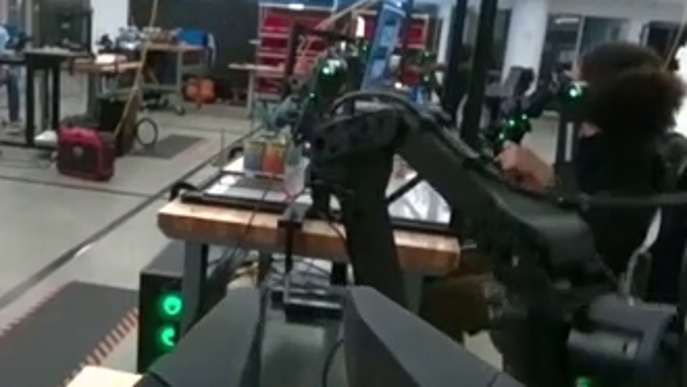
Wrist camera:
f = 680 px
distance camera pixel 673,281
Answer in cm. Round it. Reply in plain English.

From the lens, pixel 673,281 is about 209cm away.

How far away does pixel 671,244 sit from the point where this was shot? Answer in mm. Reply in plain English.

The distance between the lens and pixel 671,244 is 2089mm.

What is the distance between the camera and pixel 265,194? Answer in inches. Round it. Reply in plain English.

In this image, the depth of pixel 265,194 is roughly 76in.

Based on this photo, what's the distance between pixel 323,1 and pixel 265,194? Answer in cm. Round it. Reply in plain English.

Measured point to point, pixel 323,1 and pixel 265,194 are 424cm apart.

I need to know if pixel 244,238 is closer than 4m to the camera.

yep

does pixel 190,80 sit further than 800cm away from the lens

nope

